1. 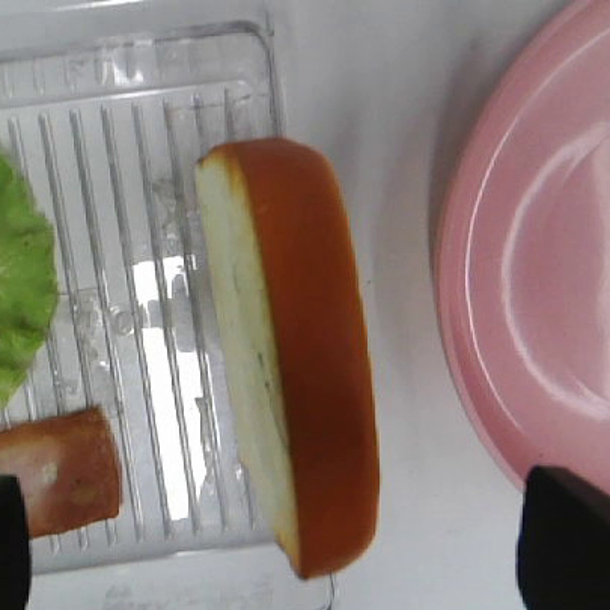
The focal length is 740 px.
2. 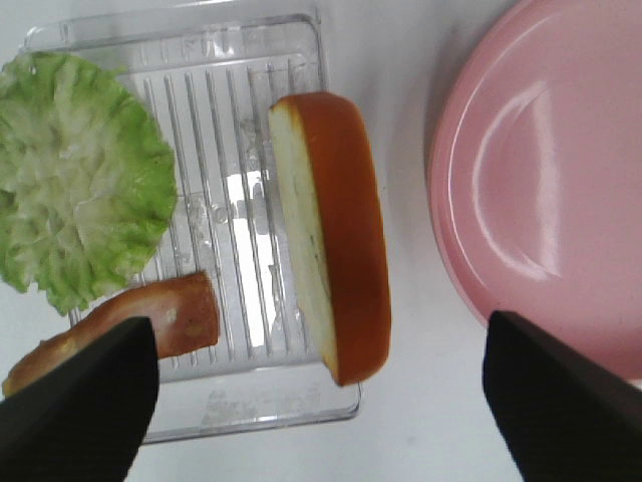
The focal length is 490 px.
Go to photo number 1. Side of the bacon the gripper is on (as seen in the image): right
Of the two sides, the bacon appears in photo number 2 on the left.
